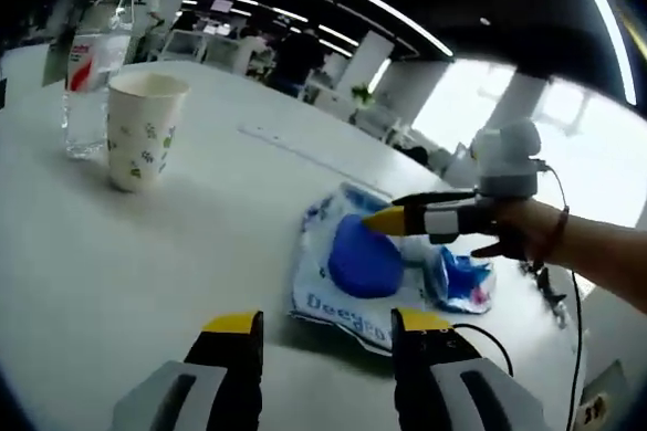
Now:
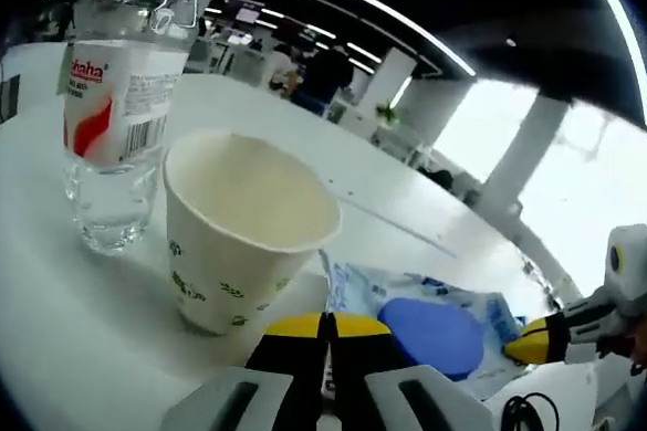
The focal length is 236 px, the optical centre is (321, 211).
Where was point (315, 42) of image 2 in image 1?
[289, 27]
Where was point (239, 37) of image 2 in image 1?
[215, 26]
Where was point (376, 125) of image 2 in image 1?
[354, 107]
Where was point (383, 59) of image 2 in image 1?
[360, 42]
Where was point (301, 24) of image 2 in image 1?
[275, 11]
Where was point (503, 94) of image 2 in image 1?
[481, 73]
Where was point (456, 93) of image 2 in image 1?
[433, 74]
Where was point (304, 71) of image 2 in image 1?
[277, 55]
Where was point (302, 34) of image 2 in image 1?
[276, 21]
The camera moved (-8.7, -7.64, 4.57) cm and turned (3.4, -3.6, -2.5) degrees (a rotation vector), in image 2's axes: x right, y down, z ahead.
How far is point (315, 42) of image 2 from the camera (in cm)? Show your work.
Match in image 1: (289, 27)
Lens distortion: too large to triangulate
Depth ≈ 255.1 cm
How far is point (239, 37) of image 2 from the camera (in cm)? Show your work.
Match in image 1: (215, 26)
Lens distortion: too large to triangulate
Depth ≈ 244.6 cm
